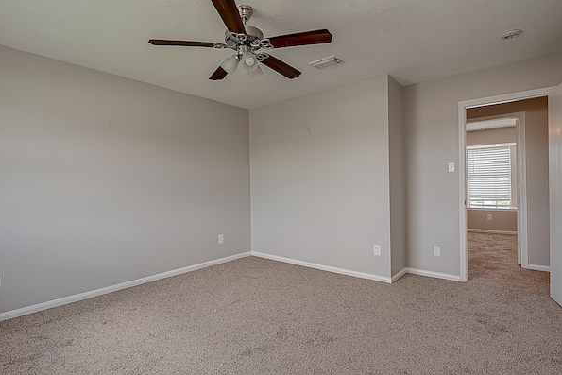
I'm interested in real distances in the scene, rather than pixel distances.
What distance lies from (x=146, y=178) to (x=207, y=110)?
4.37ft

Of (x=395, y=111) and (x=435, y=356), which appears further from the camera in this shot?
(x=395, y=111)

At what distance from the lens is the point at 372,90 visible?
3.52 metres

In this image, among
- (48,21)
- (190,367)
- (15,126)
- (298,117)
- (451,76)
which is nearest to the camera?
(190,367)

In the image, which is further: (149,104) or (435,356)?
(149,104)

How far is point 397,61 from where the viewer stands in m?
3.06

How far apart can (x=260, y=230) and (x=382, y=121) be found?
249 centimetres

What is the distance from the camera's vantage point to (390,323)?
95.9 inches

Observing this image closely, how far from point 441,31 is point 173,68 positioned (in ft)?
8.42

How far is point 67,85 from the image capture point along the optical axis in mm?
3026

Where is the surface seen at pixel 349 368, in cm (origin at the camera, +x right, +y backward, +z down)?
(42, -186, 112)

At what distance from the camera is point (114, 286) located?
131 inches

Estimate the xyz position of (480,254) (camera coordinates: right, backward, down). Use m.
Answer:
(3.16, -4.74, 1.06)

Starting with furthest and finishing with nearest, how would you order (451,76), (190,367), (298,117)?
(298,117)
(451,76)
(190,367)

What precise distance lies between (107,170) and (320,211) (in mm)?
2601

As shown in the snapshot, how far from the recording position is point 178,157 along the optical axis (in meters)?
3.96

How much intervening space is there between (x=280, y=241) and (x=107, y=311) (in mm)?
2397

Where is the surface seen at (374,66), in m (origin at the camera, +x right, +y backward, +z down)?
(1.00, -3.18, -1.29)

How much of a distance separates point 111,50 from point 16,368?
8.34ft

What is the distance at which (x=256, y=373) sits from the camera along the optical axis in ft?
6.02

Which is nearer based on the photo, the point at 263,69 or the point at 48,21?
the point at 48,21

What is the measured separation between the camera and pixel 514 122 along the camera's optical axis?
606 centimetres

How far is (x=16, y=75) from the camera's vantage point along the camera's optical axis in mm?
2734
